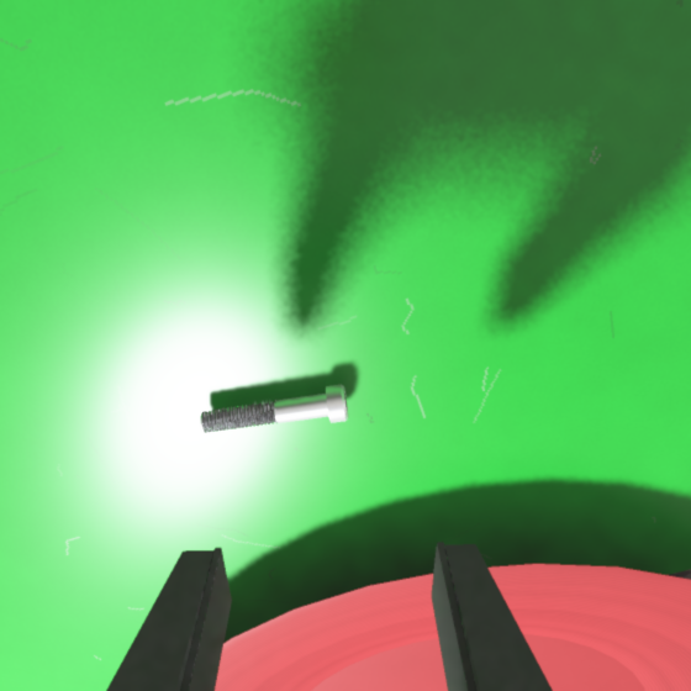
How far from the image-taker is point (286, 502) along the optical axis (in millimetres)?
153

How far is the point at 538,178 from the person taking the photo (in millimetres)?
109

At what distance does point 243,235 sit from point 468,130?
0.169ft

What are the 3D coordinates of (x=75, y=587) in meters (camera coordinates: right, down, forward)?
(-0.088, 0.080, 0.169)

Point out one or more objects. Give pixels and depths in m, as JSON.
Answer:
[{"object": "bolt", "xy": [279, 411], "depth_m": 0.128}]

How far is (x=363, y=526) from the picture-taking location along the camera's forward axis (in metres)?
0.159

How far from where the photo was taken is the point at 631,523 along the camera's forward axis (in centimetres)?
16.2

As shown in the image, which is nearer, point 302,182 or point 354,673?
point 302,182

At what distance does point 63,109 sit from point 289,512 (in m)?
0.117

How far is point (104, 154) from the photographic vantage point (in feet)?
0.340

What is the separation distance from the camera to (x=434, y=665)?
191 millimetres

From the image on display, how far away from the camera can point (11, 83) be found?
97 mm

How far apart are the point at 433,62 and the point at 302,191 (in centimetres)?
3.5

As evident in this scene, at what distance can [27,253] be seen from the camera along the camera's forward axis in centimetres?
11.3

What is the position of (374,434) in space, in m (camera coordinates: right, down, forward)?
(0.008, 0.025, 0.141)

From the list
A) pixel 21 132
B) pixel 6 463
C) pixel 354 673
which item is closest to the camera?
pixel 21 132

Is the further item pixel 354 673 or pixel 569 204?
pixel 354 673

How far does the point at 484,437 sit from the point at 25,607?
0.531 ft
